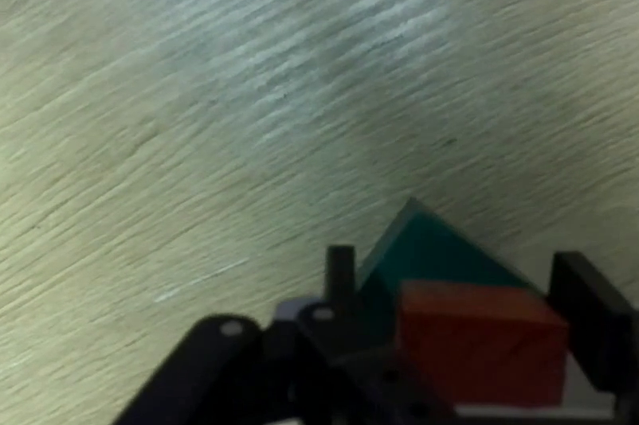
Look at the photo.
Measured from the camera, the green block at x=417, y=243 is 17.4 cm away.
